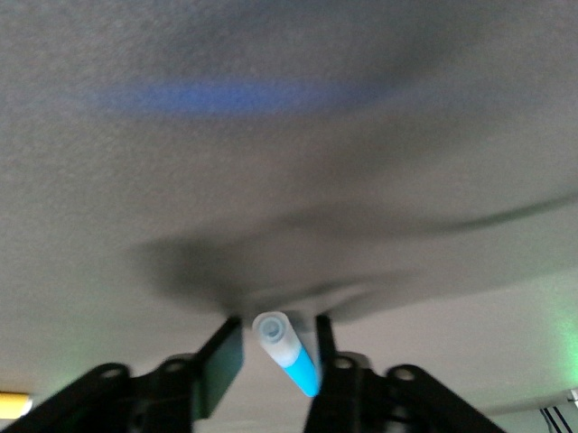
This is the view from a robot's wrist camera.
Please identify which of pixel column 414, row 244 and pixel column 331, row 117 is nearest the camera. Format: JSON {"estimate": "pixel column 331, row 117"}
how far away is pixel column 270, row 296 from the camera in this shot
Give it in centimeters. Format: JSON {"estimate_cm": 13.4}
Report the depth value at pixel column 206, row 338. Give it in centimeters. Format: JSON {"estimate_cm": 17.5}
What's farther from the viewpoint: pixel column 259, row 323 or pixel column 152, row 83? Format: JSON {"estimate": "pixel column 259, row 323"}
